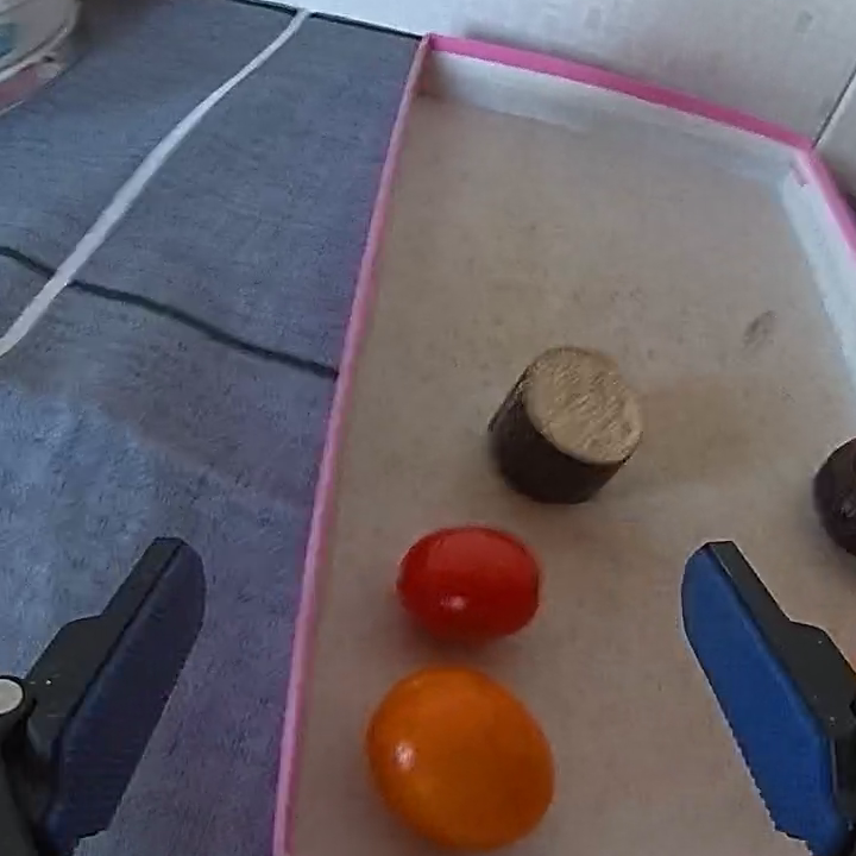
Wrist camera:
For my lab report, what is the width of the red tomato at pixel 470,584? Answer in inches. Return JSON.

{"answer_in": 1.2}

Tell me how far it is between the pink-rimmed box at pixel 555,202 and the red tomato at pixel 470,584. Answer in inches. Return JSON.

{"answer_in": 6.7}

